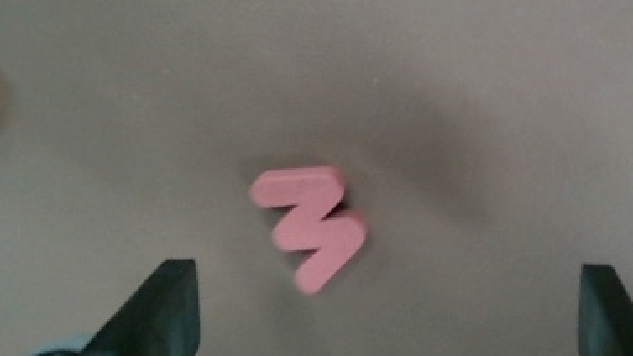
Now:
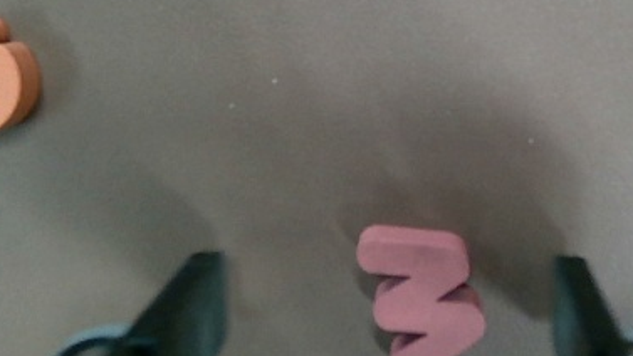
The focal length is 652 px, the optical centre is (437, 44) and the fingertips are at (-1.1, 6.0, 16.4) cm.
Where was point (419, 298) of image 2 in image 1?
[307, 221]
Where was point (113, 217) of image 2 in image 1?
[65, 202]
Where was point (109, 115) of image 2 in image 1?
[45, 121]
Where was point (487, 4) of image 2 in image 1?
out of view
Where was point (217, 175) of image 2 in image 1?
[138, 154]
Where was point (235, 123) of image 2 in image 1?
[142, 110]
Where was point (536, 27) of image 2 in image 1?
out of view
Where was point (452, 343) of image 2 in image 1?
[341, 252]
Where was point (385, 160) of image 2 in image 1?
[265, 117]
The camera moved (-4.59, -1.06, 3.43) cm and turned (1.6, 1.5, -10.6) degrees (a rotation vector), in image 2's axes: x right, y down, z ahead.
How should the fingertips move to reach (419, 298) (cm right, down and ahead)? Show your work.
In image 1: (307, 221)
Lens distortion: small
Corrected for the turn = (307, 221) rotated by (-1.6, -1.5, 10.6) degrees = (256, 213)
Parallax in x = 256 - 419 = -163 px
Pixels from centre = 256 - 437 = -181 px
Depth = (focal length × move right - pixels from centre × move ahead) / parallax = (652 × (-4.59) - (-181) × 3.43) / (-163) = (-2992.68 - (-620.83)) / (-163) = -2371.85 / (-163) = 14.6 cm
Right of the camera = (x - centre x) × depth / focal length = (419 - 437) × 14.6 / 652 = -0.4 cm
Down from the camera = (y - centre y) × depth / focal length = (298 - 44) × 14.6 / 652 = 5.7 cm
Offset = (right, down, depth) - fingertips = (-0.4, 5.7, 14.6) - (-1.1, 6.0, 16.4) = (0.7, -0.3, -1.8) cm
Between the fingers? yes
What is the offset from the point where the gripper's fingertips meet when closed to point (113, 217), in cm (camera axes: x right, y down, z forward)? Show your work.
In image 1: (65, 202)
Lens distortion: small
Corrected for the turn = (65, 202) rotated by (-1.6, -1.5, 10.6) degrees = (15, 149)
Parallax in x = 15 - 113 = -98 px
Pixels from centre = 15 - 437 = -422 px
Depth = (focal length × move right - pixels from centre × move ahead) / parallax = (652 × (-4.59) - (-422) × 3.43) / (-98) = (-2992.68 - (-1447.46)) / (-98) = -1545.22 / (-98) = 15.8 cm
Right of the camera = (x - centre x) × depth / focal length = (113 - 437) × 15.8 / 652 = -7.9 cm
Down from the camera = (y - centre y) × depth / focal length = (217 - 44) × 15.8 / 652 = 4.2 cm
Offset = (right, down, depth) - fingertips = (-7.9, 4.2, 15.8) - (-1.1, 6.0, 16.4) = (-6.8, -1.8, -0.6) cm
Between the fingers? no
